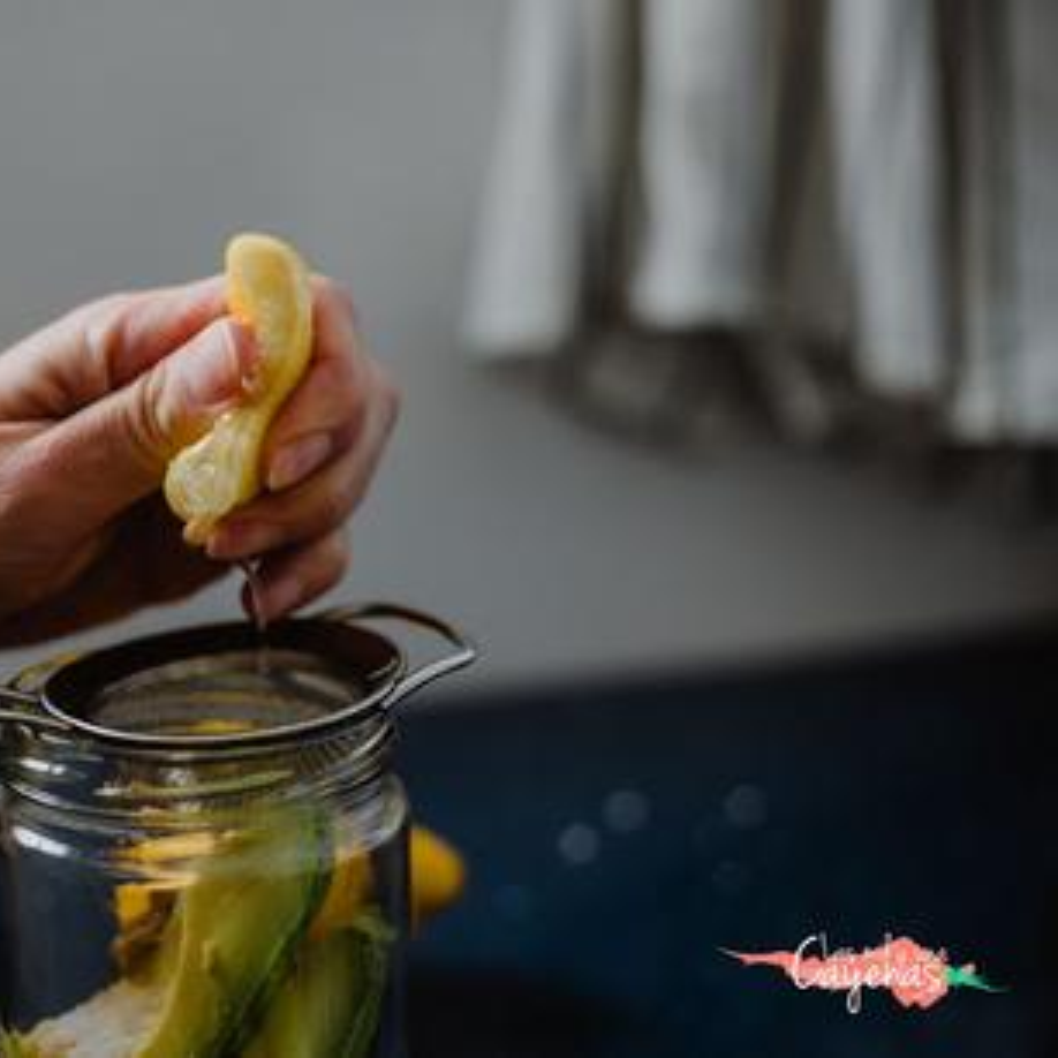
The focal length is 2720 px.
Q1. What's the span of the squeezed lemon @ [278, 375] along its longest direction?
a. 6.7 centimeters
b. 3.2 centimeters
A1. a.

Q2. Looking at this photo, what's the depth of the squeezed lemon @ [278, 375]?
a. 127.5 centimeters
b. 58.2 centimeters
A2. b.

